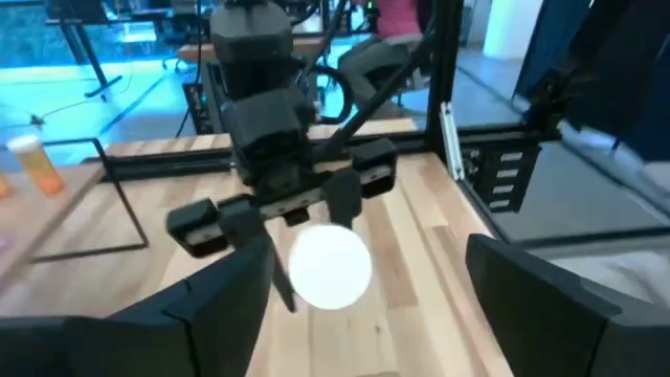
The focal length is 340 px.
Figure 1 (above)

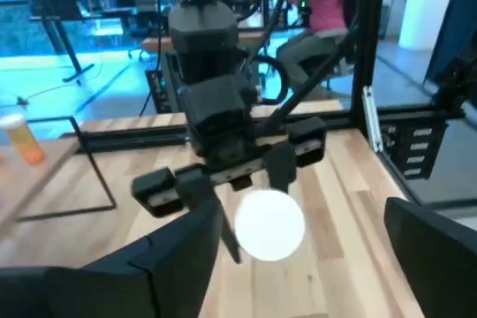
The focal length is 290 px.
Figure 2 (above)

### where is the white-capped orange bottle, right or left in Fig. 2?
Left

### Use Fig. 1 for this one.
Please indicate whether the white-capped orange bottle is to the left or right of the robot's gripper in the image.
Left

